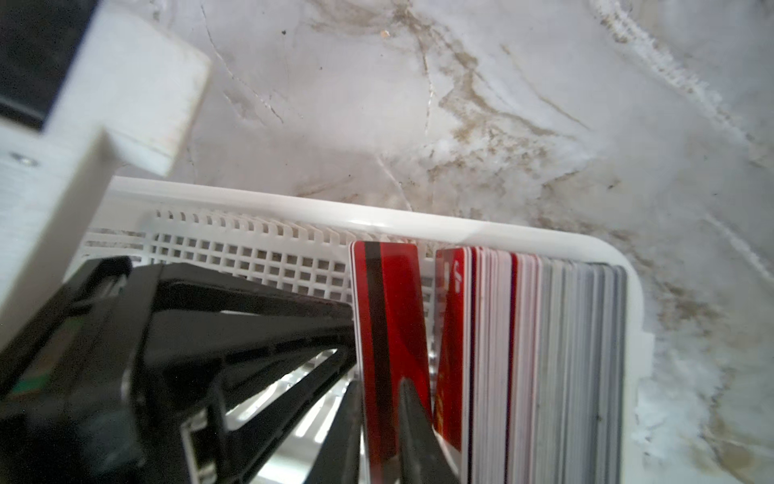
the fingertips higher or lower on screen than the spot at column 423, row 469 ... Higher.
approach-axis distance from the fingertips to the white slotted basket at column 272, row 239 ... 7.9cm.
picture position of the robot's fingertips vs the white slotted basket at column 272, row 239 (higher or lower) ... Lower.
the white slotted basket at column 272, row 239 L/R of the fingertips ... Left.
